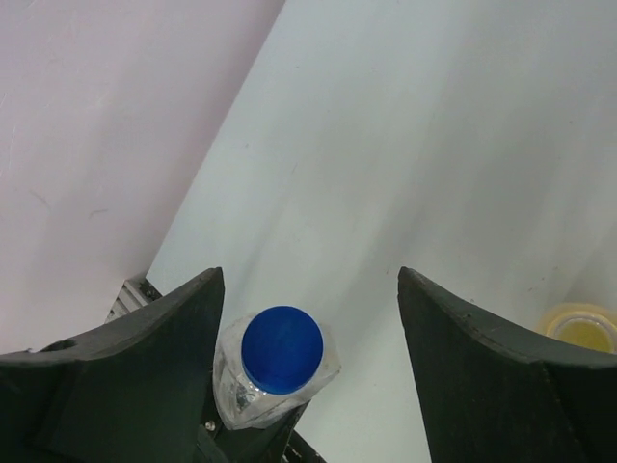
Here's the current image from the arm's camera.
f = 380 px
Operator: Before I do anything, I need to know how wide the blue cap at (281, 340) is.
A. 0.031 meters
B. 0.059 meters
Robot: A
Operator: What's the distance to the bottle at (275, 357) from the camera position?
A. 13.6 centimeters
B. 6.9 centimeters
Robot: A
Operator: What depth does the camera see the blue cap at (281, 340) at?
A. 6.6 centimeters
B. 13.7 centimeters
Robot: B
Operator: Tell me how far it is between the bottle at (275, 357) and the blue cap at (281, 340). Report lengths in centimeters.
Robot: 0.7 centimeters
